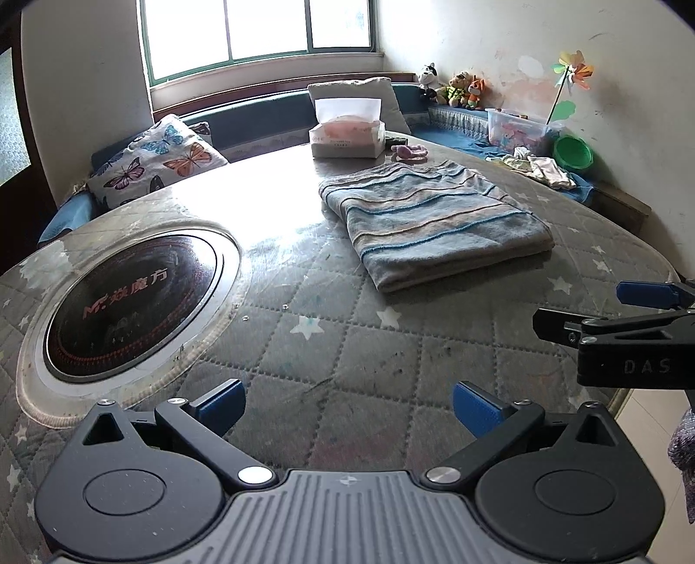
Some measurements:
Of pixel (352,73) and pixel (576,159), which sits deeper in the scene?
pixel (352,73)
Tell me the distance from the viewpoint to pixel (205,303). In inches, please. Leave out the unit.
10.4
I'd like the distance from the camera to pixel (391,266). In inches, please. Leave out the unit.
9.8
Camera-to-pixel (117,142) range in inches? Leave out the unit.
52.6
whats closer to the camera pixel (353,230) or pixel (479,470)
pixel (479,470)
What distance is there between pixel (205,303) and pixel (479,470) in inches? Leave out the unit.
10.2
